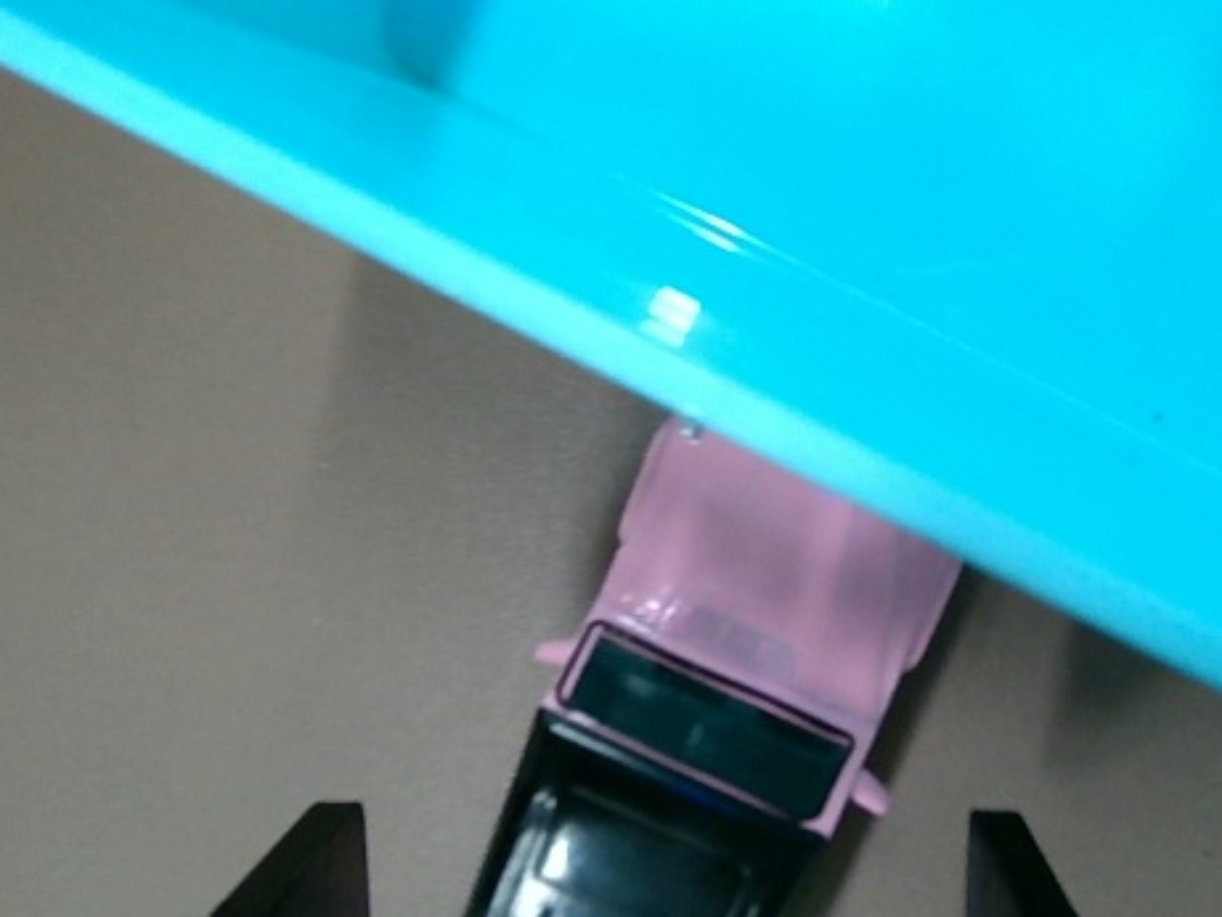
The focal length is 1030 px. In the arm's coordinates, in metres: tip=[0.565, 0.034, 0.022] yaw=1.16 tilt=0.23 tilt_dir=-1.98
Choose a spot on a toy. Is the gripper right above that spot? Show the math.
Toy: at (709, 743)
Going straight down, the gripper lands at: (675, 830)
Offset right in the image ~ 0.010 m
Offset up in the image ~ 0.021 m
Image right, in the arm's axes = (cos(yaw), sin(yaw)) = (cos(1.16), sin(1.16)) = (0.399, 0.917)
Image up, in the arm's axes = (-sin(yaw), cos(yaw)) = (-0.917, 0.399)
Move = offset right * image right + offset up * image up = 0.010 * (0.399, 0.917) + 0.021 * (-0.917, 0.399) = (-0.015, 0.018) m
New position = tip + move = (0.565, 0.034) + (-0.015, 0.018) = (0.550, 0.052) m
Distance to move = sqrt((-0.015)**2 + 0.018**2) = 0.023 m
Lined up (within 0.02 m)? 0.023 >= 0.02, so no
